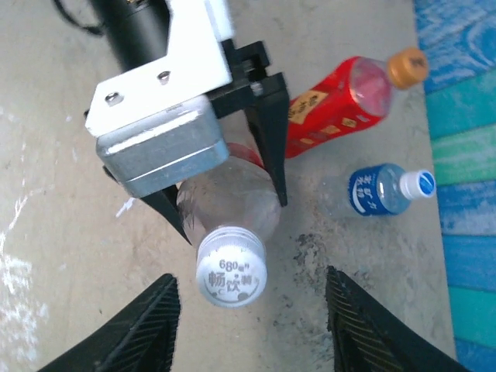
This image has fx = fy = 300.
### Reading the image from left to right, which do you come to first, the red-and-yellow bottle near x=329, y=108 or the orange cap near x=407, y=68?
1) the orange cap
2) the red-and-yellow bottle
2

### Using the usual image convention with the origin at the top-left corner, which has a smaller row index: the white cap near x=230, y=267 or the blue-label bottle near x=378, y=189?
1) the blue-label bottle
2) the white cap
1

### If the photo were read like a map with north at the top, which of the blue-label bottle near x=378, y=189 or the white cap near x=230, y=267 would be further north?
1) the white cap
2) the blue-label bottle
2

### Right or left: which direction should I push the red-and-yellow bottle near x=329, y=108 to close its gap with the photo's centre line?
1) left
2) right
1

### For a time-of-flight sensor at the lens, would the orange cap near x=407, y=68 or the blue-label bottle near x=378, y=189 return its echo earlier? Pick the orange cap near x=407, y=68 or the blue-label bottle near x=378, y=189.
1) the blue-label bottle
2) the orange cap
2

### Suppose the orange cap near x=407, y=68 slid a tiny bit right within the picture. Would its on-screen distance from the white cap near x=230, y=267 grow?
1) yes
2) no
1

